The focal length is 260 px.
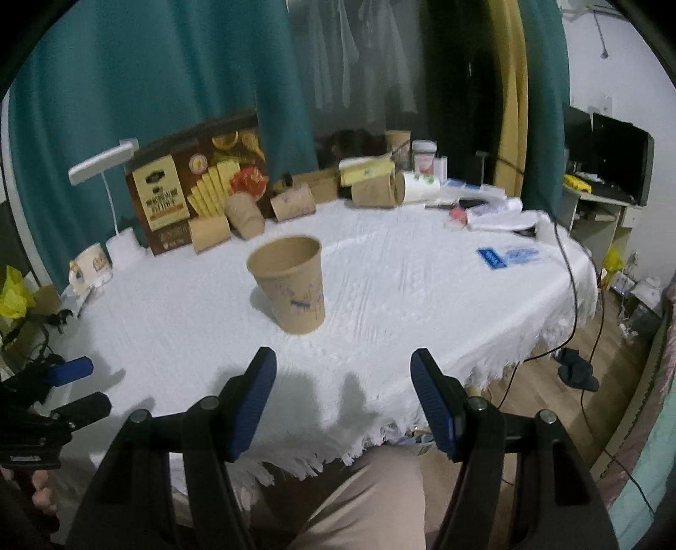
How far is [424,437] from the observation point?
0.528 meters

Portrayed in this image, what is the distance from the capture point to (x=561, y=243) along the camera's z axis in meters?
0.321

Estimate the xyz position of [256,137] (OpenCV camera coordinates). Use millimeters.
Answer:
(-181, -306, 461)

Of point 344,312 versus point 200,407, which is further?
point 344,312

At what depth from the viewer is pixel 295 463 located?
0.731ft

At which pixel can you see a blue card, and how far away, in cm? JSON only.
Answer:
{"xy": [492, 255], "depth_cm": 33.4}

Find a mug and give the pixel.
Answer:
[90,266]

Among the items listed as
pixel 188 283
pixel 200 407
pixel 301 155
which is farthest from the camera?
pixel 301 155

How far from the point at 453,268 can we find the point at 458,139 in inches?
36.94

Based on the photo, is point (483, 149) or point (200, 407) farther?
point (483, 149)

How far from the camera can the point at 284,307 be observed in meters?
0.243

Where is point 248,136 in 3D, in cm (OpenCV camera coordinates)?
(-19.6, -30.8, 45.4)

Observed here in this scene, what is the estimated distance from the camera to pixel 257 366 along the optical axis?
10.0 cm

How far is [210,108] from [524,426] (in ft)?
2.502

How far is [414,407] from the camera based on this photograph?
227 mm

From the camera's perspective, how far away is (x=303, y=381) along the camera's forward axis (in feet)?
0.723

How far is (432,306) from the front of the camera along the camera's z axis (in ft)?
0.904

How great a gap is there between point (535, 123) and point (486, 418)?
108.0cm

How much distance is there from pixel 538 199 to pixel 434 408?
3.463 feet
